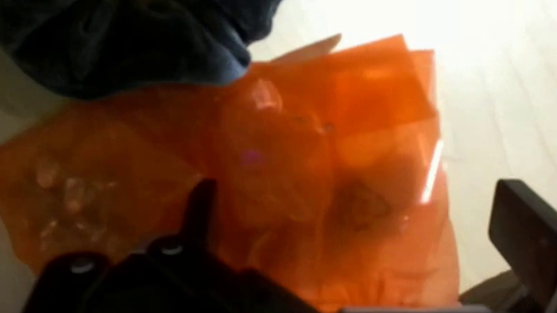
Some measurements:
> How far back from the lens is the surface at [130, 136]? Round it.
0.17 meters
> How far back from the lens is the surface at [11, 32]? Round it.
0.13 meters
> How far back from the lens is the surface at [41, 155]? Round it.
0.16 meters
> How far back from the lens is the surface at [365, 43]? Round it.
0.18 meters
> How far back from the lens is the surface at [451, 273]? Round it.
0.21 meters
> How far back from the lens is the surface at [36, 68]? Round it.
0.14 meters
